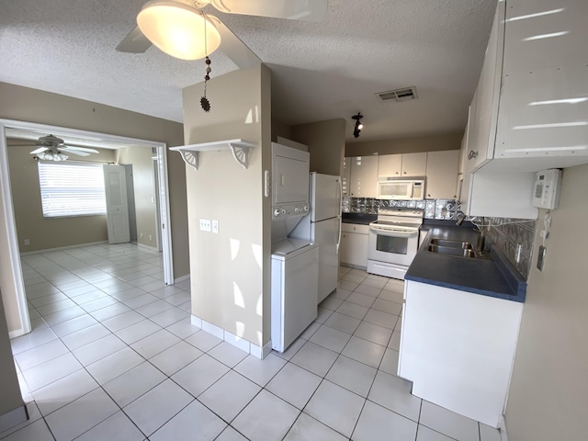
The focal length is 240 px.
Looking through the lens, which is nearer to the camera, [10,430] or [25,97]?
[10,430]

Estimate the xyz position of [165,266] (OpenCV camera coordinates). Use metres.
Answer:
(-1.97, 0.71, 3.69)

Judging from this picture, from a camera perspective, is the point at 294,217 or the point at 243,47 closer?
the point at 243,47

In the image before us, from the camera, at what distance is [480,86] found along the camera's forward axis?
4.36 ft

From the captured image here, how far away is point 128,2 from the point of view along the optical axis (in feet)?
4.12

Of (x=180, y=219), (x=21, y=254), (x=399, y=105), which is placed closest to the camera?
(x=399, y=105)

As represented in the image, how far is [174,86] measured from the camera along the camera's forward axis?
92.8 inches

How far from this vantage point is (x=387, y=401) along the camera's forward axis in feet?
5.64

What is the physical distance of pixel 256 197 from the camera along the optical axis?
1.99m

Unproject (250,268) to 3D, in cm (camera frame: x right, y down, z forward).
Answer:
(-38, 42, 211)

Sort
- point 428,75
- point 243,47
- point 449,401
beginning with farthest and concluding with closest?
point 428,75
point 449,401
point 243,47

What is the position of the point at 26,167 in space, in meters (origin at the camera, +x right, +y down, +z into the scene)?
(-5.66, -1.12, 5.08)

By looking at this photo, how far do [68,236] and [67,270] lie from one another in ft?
6.65

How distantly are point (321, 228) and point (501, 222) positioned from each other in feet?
5.50

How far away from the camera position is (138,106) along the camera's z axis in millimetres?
2912

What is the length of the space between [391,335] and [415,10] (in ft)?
8.61

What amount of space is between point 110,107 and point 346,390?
3.86 m

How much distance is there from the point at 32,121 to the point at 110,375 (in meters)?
2.48

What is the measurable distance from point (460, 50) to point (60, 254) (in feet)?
24.5

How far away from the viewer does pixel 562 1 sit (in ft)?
2.65

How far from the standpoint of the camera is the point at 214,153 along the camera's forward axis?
7.25 feet

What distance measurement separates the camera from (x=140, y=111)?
313cm

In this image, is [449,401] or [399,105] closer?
[449,401]
